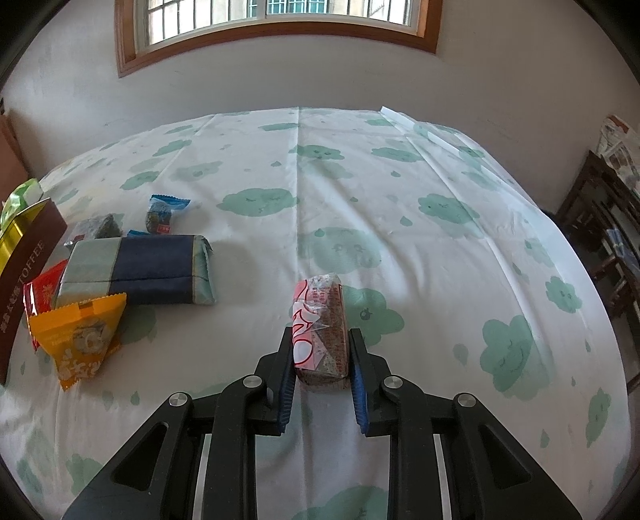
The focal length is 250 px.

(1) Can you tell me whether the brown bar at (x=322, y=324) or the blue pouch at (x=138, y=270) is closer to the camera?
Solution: the brown bar
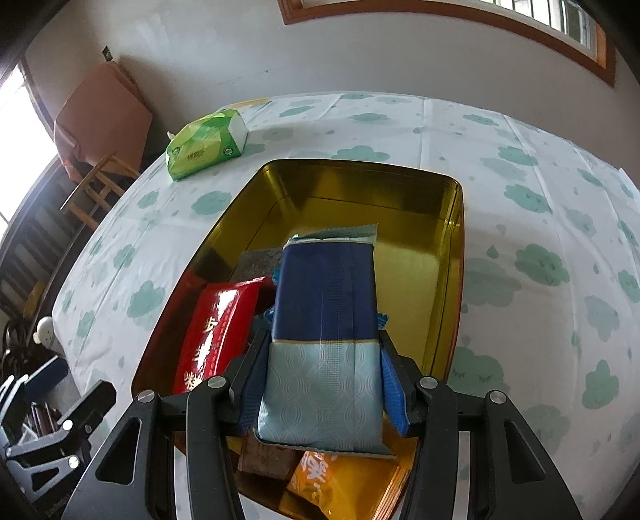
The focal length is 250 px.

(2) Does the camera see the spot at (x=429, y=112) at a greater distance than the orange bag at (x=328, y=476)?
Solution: yes
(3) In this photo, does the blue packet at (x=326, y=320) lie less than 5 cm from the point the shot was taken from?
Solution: no
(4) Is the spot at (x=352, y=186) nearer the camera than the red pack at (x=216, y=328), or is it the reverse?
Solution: the red pack at (x=216, y=328)
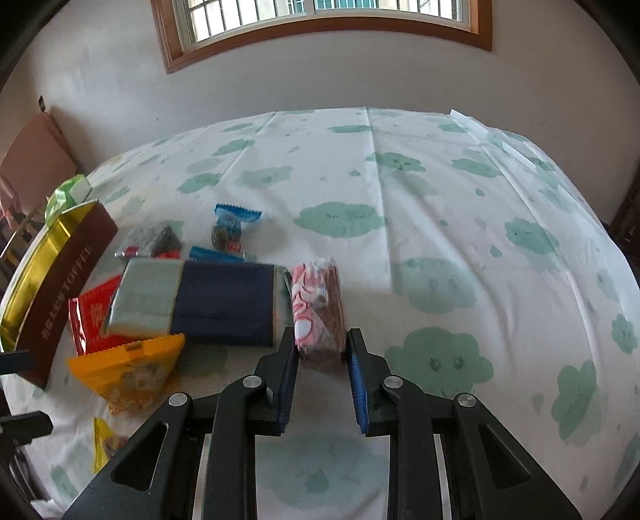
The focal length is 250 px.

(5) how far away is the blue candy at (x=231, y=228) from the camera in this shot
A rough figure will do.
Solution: 18 cm
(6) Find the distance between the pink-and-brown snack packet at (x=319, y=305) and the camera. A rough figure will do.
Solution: 11 cm
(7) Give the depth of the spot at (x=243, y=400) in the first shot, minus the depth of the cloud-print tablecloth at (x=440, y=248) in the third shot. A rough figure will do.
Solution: -10 cm
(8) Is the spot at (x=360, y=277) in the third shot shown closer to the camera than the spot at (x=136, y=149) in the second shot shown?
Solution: yes
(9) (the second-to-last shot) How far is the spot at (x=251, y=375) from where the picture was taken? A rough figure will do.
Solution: 8 cm
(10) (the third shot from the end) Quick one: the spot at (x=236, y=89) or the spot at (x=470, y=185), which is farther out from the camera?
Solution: the spot at (x=236, y=89)
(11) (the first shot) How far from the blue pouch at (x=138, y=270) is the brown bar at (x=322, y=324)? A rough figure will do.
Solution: 12 cm
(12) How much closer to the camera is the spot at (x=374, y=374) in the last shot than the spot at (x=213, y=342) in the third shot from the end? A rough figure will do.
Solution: 4 cm
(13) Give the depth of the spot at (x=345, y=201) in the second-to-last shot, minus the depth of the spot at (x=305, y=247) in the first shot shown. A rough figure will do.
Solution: 6 cm
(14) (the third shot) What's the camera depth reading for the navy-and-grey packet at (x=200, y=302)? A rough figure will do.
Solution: 13 cm
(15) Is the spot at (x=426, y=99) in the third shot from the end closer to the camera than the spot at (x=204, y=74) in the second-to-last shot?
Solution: yes
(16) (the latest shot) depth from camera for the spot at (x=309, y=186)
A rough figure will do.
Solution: 23 cm
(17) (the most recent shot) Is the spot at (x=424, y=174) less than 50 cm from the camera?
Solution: yes
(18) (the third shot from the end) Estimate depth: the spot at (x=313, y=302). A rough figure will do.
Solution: 11 cm
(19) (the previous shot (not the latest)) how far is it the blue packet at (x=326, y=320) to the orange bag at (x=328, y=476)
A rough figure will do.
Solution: 8 cm
